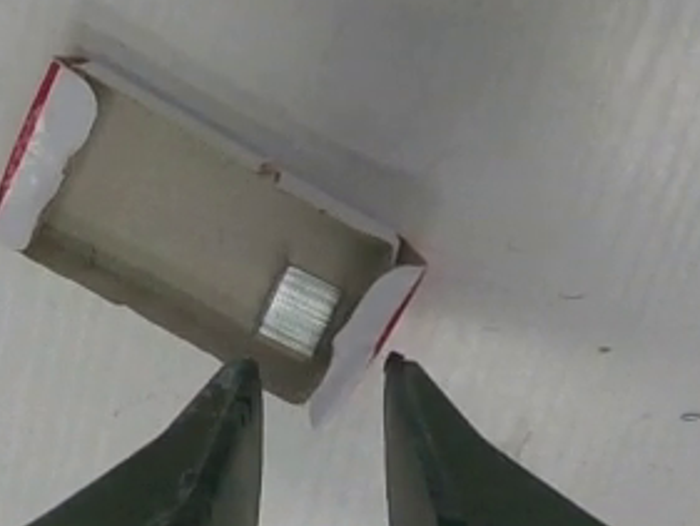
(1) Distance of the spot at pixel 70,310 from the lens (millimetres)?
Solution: 196 millimetres
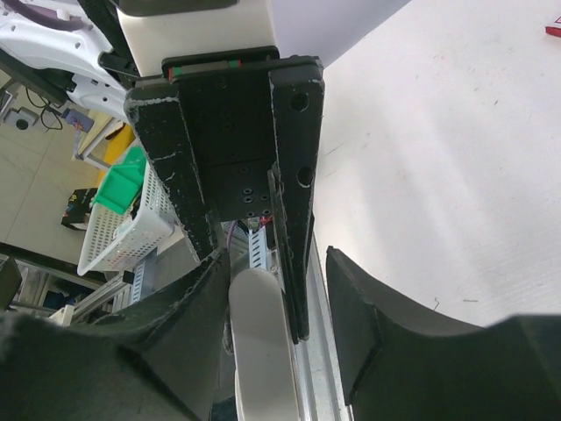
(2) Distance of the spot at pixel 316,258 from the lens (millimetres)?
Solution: 471 millimetres
